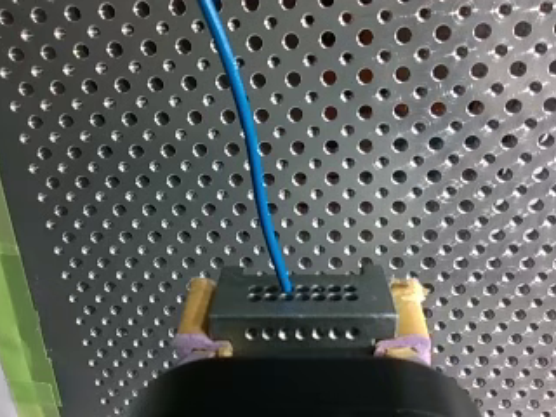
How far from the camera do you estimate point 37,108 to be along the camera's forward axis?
320 millimetres

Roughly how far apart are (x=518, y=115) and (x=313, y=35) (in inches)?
4.69

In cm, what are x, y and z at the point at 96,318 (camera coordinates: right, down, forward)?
(-13.2, 8.1, 38.6)

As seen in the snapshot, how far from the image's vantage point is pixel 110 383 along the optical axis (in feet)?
1.35

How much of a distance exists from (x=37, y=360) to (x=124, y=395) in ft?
0.23

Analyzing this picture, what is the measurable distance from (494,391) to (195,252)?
237 millimetres

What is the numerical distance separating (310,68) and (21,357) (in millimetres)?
315

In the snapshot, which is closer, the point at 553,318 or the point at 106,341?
the point at 553,318

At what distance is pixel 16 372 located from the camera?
0.42 m

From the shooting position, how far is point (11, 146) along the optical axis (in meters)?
0.33

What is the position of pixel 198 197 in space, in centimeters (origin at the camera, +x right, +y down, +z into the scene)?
(-5.0, -0.7, 33.1)

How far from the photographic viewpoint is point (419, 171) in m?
0.30

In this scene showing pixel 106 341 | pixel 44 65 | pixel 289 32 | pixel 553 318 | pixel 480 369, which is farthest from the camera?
pixel 106 341

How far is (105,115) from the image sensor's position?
1.036 ft

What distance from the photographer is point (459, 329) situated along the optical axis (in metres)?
0.35

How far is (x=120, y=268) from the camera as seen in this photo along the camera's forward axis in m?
0.36

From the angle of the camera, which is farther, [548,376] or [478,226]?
[548,376]
